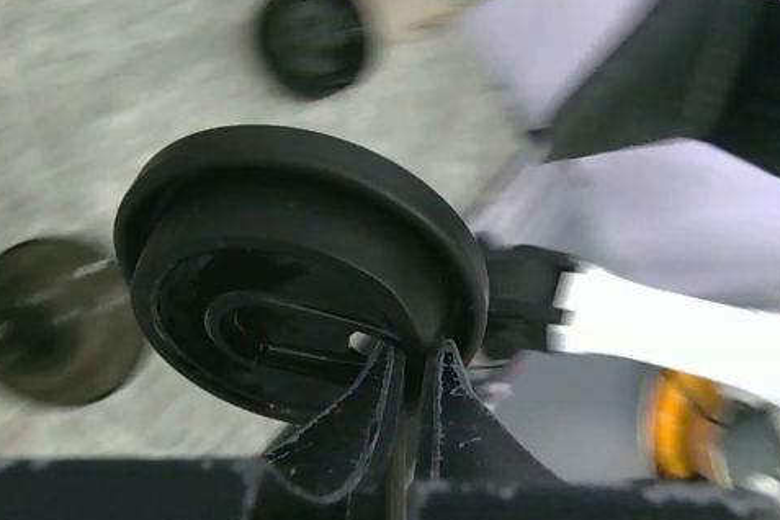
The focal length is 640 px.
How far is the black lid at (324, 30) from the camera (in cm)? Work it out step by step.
Actual size ≈ 8.4 cm
Endpoints: (265, 61), (358, 14)
Size in the image = √((358 - 265)² + (61 - 14)²) = 104 px
Depth = focal length × actual size / size in the image = 640 × 8.4 / 104 = 51.7 cm
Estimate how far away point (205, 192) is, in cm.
12.9
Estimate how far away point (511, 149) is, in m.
0.728
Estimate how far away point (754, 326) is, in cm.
47.4
